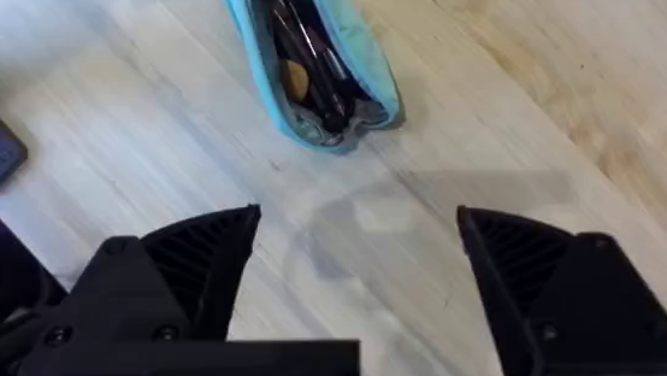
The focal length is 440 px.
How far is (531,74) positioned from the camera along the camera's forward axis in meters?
0.38

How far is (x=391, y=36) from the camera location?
1.297 ft

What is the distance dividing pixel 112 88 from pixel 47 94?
67mm

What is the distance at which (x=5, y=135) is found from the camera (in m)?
0.44

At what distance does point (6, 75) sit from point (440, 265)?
45.8 cm

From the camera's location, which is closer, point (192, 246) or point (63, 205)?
point (192, 246)

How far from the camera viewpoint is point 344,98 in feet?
1.24

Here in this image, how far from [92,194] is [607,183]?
1.582 ft

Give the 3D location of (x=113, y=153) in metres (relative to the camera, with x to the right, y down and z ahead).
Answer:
(-0.212, -0.033, 0.436)

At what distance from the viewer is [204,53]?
0.42 meters

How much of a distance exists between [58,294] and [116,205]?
102 mm

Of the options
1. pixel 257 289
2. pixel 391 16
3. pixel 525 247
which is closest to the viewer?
pixel 525 247

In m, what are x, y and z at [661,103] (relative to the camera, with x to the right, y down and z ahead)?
(0.288, -0.074, 0.371)

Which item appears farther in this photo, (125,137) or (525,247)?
(125,137)

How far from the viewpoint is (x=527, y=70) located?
0.38m

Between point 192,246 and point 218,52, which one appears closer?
point 192,246

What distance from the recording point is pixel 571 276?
0.12m

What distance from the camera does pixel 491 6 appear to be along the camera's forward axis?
1.257ft

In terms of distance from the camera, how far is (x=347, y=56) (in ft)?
1.04

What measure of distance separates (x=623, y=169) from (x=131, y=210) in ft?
1.50

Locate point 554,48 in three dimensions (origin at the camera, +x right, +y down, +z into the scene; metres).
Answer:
(0.196, -0.124, 0.379)

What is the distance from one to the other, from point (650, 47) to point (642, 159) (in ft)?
0.32

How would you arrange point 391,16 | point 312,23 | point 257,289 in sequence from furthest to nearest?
1. point 257,289
2. point 391,16
3. point 312,23
